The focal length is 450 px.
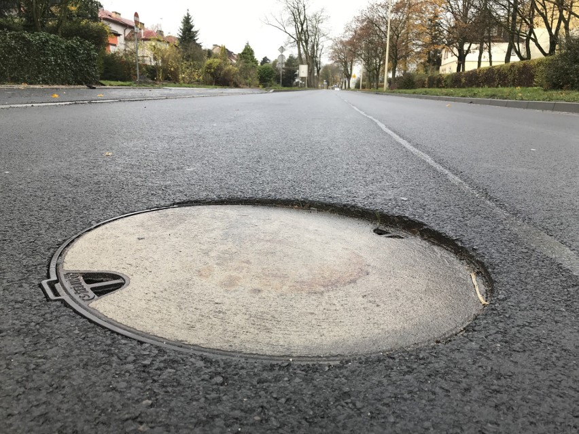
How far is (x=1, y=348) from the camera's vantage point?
46.1 inches

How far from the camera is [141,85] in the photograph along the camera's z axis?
22047 millimetres

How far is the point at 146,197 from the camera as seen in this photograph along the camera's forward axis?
103 inches

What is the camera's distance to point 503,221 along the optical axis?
7.83 ft

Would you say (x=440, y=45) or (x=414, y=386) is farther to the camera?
(x=440, y=45)

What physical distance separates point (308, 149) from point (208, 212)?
2474mm

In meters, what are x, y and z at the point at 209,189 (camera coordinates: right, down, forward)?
(-0.50, -0.17, 2.84)

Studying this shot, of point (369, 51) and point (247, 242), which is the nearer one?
point (247, 242)

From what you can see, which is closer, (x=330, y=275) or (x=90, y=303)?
(x=90, y=303)

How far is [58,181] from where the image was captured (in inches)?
116

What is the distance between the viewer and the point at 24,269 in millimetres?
1642

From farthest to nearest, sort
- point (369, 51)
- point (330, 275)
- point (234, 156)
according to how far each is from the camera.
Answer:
point (369, 51) → point (234, 156) → point (330, 275)

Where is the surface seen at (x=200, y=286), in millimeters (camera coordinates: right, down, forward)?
(-298, 235, 1512)

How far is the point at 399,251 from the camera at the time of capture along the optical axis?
6.34ft

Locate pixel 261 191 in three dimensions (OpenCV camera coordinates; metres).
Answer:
(-0.18, -0.16, 2.82)

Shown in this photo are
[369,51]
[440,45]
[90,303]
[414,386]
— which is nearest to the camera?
[414,386]

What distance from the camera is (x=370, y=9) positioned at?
48625 millimetres

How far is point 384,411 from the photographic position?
1001mm

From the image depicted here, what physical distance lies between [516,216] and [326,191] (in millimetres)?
1109

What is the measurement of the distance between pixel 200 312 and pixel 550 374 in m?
0.96

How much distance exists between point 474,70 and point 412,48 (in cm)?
2342

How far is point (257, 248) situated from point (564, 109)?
40.6 ft

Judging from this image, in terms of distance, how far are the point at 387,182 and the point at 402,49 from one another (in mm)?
48580
